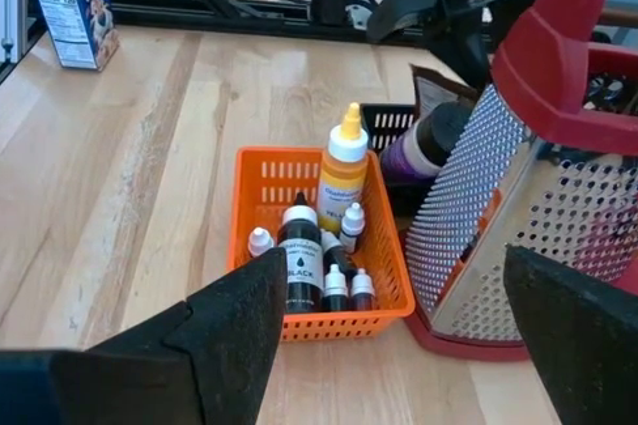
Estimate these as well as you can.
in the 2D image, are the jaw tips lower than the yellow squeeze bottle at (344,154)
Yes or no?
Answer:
yes
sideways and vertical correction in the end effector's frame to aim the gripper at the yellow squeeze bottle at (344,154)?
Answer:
left: 1.7cm and down: 2.4cm
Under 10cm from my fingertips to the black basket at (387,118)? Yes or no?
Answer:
no
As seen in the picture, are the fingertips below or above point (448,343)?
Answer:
above
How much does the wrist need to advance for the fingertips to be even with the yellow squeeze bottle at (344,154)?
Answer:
19.3cm
